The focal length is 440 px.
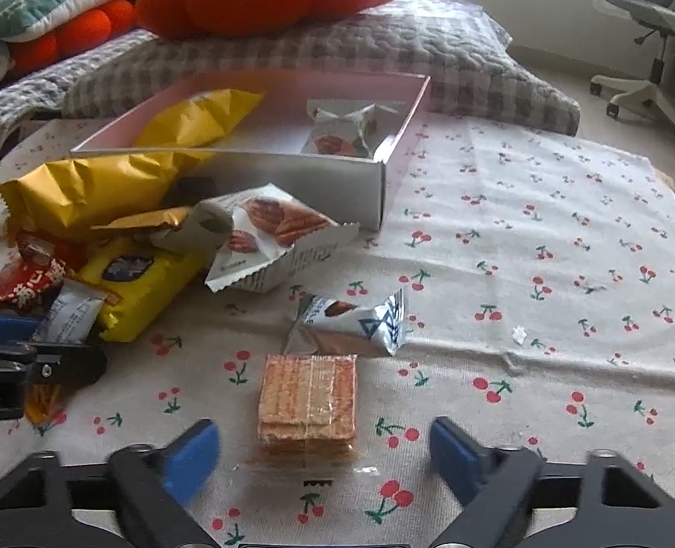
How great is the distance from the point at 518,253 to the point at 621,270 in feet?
0.238

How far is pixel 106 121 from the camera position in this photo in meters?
0.483

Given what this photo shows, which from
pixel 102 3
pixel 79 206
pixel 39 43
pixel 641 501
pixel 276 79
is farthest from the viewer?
pixel 102 3

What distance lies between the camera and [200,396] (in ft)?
0.585

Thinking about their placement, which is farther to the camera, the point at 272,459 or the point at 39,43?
the point at 39,43

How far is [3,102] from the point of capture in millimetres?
472

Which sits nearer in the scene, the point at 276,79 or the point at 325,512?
the point at 325,512

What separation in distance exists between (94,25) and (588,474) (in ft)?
3.118

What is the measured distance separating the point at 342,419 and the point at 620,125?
173.0 centimetres

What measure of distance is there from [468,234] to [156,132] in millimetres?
262

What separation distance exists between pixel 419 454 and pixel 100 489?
0.118m

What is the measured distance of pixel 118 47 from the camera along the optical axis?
659 mm

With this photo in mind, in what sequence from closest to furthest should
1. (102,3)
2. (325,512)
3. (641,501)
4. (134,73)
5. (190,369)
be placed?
(641,501)
(325,512)
(190,369)
(134,73)
(102,3)

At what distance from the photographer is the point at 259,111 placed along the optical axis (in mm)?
432

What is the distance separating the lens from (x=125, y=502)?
67 millimetres

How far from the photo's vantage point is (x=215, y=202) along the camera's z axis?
0.201 meters

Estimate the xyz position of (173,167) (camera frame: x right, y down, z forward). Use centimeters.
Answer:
(-9.9, -6.7, 25.0)

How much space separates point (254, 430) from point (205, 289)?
93mm

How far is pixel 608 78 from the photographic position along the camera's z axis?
1536mm

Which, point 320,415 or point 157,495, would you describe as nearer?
point 157,495

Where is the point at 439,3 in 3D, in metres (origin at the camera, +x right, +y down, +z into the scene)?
(0.189, -0.506, 0.691)

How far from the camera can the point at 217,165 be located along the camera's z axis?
0.266m

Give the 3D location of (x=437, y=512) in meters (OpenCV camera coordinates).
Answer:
(0.036, 0.083, 0.136)
